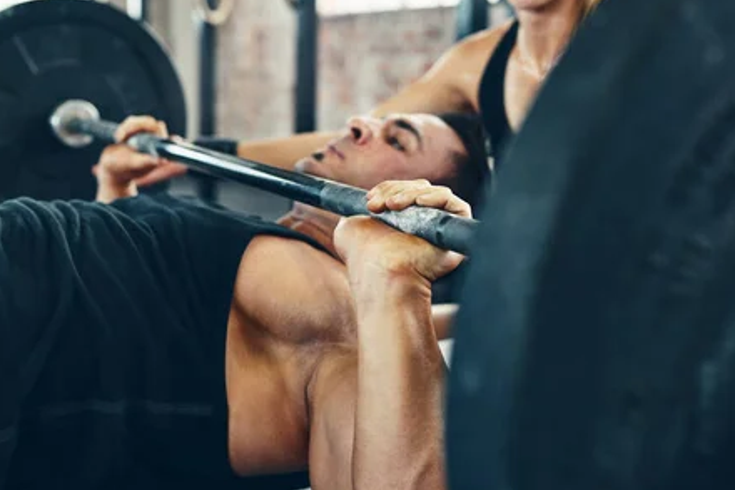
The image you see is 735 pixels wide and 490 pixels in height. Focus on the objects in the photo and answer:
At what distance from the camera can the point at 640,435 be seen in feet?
2.19

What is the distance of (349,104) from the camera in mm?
5985

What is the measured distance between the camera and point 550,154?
2.00 feet

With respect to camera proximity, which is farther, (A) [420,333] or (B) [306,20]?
(B) [306,20]

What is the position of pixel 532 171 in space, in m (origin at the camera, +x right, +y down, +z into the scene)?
(0.10, -0.05, 0.62)

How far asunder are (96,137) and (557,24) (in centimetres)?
119

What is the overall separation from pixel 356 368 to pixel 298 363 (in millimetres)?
135

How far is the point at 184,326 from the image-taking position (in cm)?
143

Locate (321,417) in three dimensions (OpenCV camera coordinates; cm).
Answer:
(-6, 23, 132)

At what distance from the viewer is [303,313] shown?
144 cm

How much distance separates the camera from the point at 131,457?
1410 mm

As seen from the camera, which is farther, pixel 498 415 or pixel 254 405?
pixel 254 405

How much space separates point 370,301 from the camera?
1108mm

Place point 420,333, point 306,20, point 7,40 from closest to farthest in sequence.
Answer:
point 420,333, point 7,40, point 306,20

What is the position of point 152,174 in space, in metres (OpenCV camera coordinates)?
(-0.50, -0.16, 2.26)

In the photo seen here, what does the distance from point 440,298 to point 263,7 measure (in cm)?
476

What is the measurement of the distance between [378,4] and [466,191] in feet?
13.8

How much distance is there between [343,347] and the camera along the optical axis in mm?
1419

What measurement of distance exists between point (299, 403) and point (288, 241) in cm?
26

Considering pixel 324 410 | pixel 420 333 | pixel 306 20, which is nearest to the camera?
pixel 420 333

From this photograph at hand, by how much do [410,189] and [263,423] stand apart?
49cm

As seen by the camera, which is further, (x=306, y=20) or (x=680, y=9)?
(x=306, y=20)

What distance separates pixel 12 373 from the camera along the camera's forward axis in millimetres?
1283
